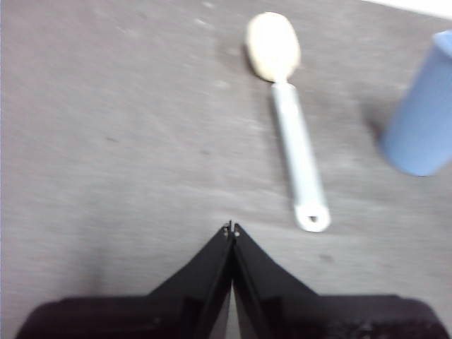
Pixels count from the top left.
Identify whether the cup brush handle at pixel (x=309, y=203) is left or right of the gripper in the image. Hmm, right.
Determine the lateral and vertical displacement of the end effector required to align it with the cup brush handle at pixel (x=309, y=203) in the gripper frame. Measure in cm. It's 5.5cm to the right and 3.2cm down.
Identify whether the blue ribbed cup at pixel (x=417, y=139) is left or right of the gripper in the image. Hmm, right.
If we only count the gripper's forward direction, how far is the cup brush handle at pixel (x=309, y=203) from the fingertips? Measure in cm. It's 10.2cm.
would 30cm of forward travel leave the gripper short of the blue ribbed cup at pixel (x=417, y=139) no
